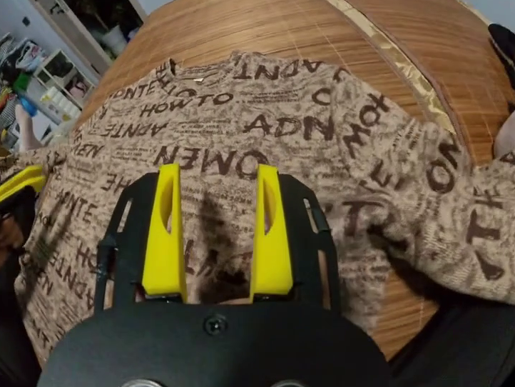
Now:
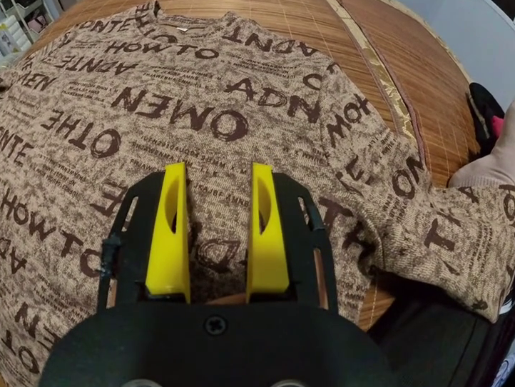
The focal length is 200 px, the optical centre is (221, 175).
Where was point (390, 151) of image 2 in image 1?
[418, 143]
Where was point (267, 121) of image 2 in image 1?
[286, 153]
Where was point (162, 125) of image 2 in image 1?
[195, 174]
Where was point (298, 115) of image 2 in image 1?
[314, 136]
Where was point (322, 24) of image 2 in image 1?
[325, 26]
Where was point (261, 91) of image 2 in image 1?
[276, 123]
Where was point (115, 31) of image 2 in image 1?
[144, 95]
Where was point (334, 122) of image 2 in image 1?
[350, 132]
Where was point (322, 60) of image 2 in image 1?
[327, 71]
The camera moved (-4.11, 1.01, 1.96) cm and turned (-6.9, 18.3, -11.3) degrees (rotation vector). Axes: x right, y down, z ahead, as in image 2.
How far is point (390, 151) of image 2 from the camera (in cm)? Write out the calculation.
Match in image 1: (418, 143)
Lens distortion: too large to triangulate
Estimated depth ~ 18.1 cm
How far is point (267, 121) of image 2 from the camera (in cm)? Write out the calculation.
Match in image 1: (286, 153)
Lens distortion: small
With the camera's turn undone = (286, 153) rotated by (6.9, -18.3, 11.3) degrees = (226, 137)
Shift in x = 226 - 267 = -41 px
Pixels from centre = 226 - 221 = 5 px
Depth = (focal length * move right - pixels from centre * move ahead) / shift = (200 * (-4.11) - 5 * 1.96) / (-41) = (-822 - 9.8) / (-41) = -831.8 / (-41) = 20.3 cm
